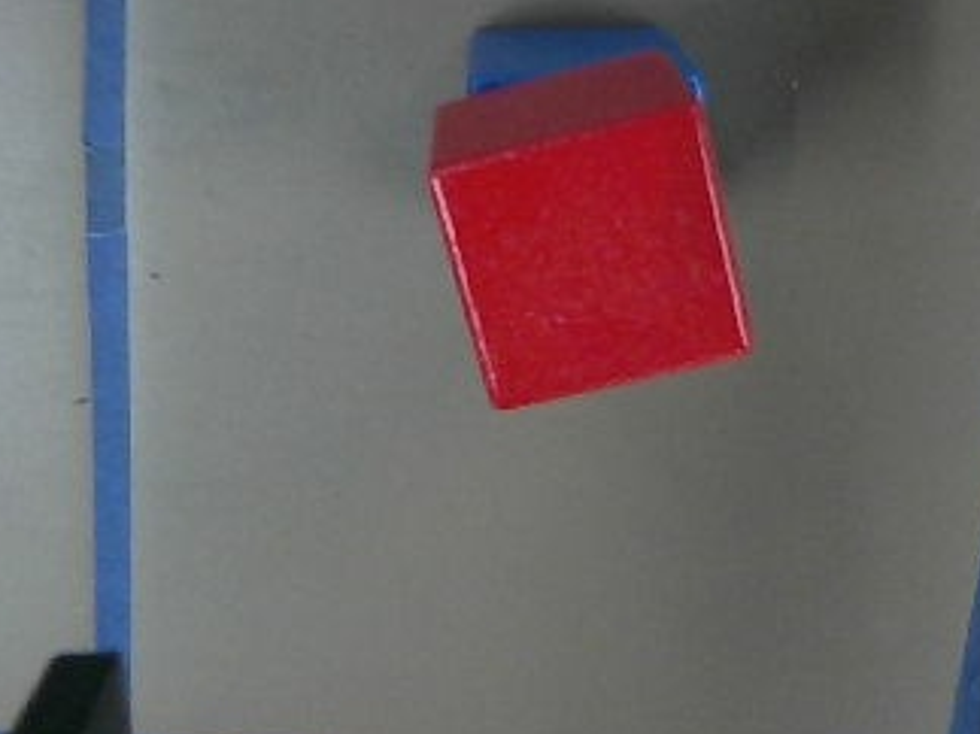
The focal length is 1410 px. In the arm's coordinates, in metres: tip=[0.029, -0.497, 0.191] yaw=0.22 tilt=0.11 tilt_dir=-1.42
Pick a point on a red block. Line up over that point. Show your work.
Red block: pixel (574, 183)
Going straight down, the gripper lands at: (515, 365)
Gap right in the picture ~ 0.012 m
Gap up in the picture ~ 0.034 m
Picture right, in the arm's axes = (cos(yaw), sin(yaw)) = (cos(0.22), sin(0.22)) = (0.976, 0.218)
Picture up, in the arm's axes = (-sin(yaw), cos(yaw)) = (-0.218, 0.976)
Move = gap right * picture right + gap up * picture up = 0.012 * (0.976, 0.218) + 0.034 * (-0.218, 0.976) = (0.004, 0.036) m
Target = tip + move = (0.029, -0.497) + (0.004, 0.036) = (0.033, -0.461) m
Distance to move = sqrt(0.004**2 + 0.036**2) = 0.036 m
Already lined up (within 0.02 m)? 0.036 >= 0.02, so no
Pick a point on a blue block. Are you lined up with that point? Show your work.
Blue block: pixel (514, 53)
Going straight down, the gripper lands at: (515, 365)
Gap right in the picture ~ 0.004 m
Gap up in the picture ~ 0.048 m
Picture right, in the arm's axes = (cos(yaw), sin(yaw)) = (cos(0.22), sin(0.22)) = (0.976, 0.218)
Picture up, in the arm's axes = (-sin(yaw), cos(yaw)) = (-0.218, 0.976)
Move = gap right * picture right + gap up * picture up = 0.004 * (0.976, 0.218) + 0.048 * (-0.218, 0.976) = (-0.007, 0.048) m
Target = tip + move = (0.029, -0.497) + (-0.007, 0.048) = (0.022, -0.449) m
Distance to move = sqrt((-0.007)**2 + 0.048**2) = 0.049 m
Lined up (within 0.02 m)? 0.049 >= 0.02, so no
